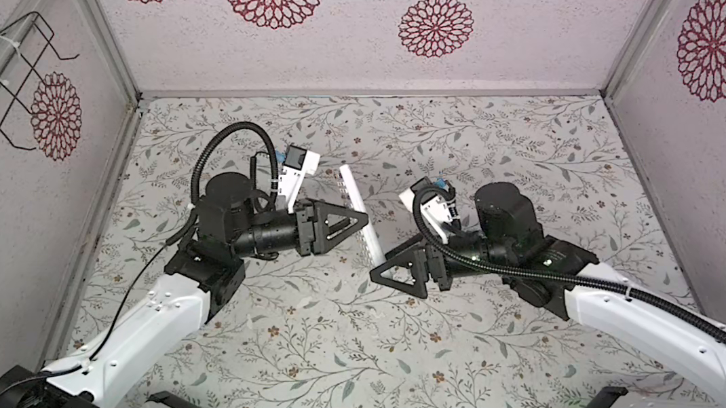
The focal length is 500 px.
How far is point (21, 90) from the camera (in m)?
0.797
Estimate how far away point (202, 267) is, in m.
0.612
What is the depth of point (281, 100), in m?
1.223
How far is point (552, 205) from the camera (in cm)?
104.2
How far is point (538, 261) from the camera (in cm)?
60.6
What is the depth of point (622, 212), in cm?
102.3
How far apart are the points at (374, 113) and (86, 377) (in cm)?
85.5
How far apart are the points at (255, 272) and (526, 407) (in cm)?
50.8
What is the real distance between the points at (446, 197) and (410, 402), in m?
0.358
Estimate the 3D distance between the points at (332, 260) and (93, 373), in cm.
54.3
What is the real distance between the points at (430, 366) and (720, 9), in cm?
82.7
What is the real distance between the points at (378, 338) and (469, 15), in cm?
70.5
